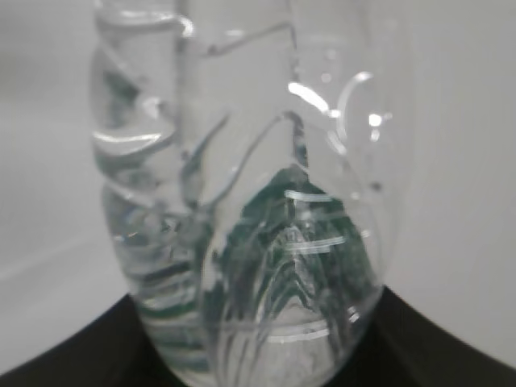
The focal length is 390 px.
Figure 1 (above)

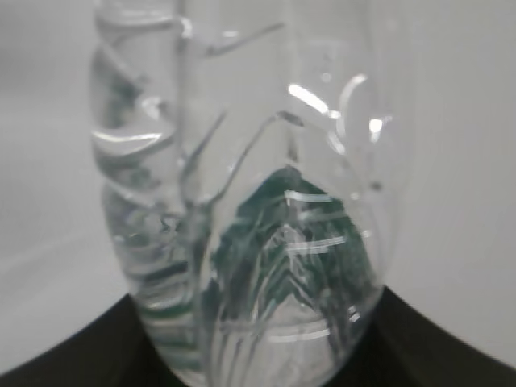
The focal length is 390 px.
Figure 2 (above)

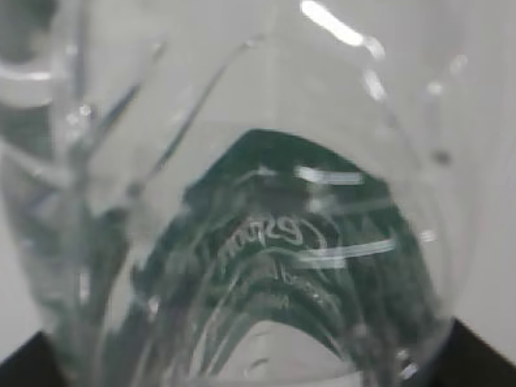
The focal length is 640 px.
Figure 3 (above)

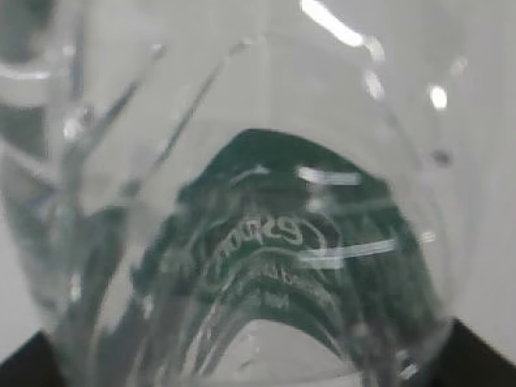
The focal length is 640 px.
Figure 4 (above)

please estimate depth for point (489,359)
~0.08 m.

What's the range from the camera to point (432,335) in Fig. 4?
~0.09 m.

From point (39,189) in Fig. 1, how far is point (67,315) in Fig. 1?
~0.08 m.

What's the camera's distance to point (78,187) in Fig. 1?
~0.25 m.

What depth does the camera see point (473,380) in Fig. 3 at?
~0.08 m.

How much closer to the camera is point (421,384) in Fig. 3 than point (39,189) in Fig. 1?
0.14 m.

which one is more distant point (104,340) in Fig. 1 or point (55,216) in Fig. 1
Point (55,216) in Fig. 1.

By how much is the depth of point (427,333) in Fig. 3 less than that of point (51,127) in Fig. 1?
0.13 m.

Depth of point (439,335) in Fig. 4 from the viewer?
~0.09 m.

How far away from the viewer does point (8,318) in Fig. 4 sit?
~0.32 m.

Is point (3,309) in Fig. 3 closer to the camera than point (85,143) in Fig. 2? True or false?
False.

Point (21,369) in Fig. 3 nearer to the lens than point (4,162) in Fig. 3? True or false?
True.

